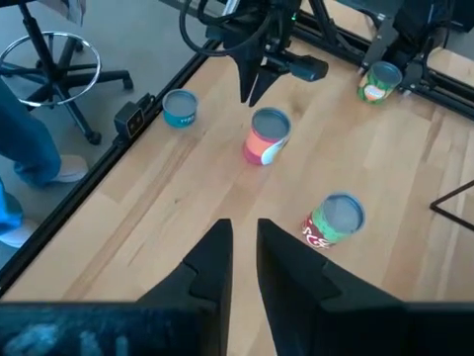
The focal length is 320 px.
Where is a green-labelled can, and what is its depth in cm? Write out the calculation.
Location: (382, 78)
Endpoints: (367, 72), (389, 93)
Size in pixels = sqrt((389 - 367)**2 + (93 - 72)**2) = 30 px
Actual size ~ 6.1 cm
Distance from the camera = focal length * actual size / size in pixels = 320 * 6.1 / 30 = 65.1 cm
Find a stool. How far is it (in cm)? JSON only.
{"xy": [48, 74], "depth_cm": 145.5}
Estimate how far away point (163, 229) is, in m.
0.506
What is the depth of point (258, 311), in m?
0.462
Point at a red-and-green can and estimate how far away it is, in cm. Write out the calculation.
Location: (334, 222)
Endpoints: (322, 203), (343, 238)
Size in pixels = sqrt((343 - 322)**2 + (238 - 203)**2) = 41 px
Actual size ~ 5.7 cm
Distance from the camera = focal length * actual size / size in pixels = 320 * 5.7 / 41 = 44.5 cm
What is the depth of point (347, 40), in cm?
73.7
